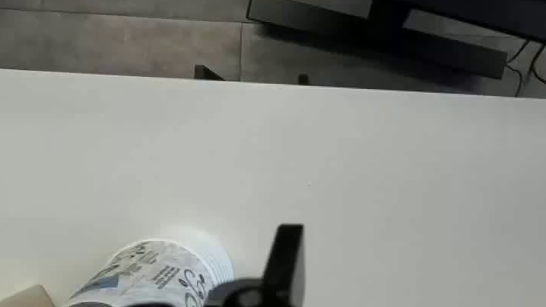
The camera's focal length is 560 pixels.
1. I want to know how far the spot at pixel x=294, y=14 is from the camera.
A: 47.8 inches
B: 76.7 inches
C: 123.1 inches
A
2. Estimate how far the spot at pixel x=133, y=253 lies from the spot at pixel x=93, y=83 in the physical scene.
A: 5.7 inches
B: 3.7 inches
C: 2.3 inches
A
3. Does the spot at pixel x=23, y=182 sit beyond the 24 inches mark from the camera?
A: Yes
B: No
B
4. depth from camera for the spot at pixel x=471, y=208
A: 17.6 inches
B: 35.7 inches
C: 12.4 inches
D: 25.1 inches
A
